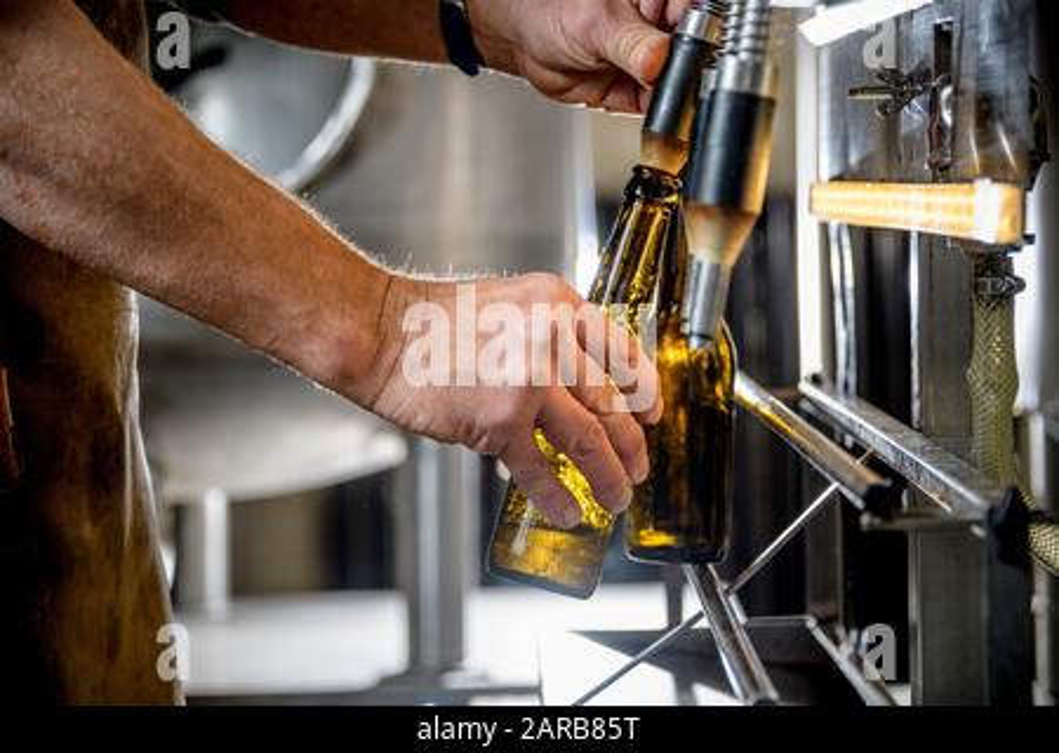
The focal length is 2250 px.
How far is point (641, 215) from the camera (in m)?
1.263
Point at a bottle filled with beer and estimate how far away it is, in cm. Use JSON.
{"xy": [685, 431], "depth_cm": 132.6}
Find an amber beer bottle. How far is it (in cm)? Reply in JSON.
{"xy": [624, 302], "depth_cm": 128.2}
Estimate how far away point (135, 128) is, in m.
1.050
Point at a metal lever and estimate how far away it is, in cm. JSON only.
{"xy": [813, 445], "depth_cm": 109.9}
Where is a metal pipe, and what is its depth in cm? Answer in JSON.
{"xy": [909, 452], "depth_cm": 109.8}
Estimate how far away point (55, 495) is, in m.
1.248
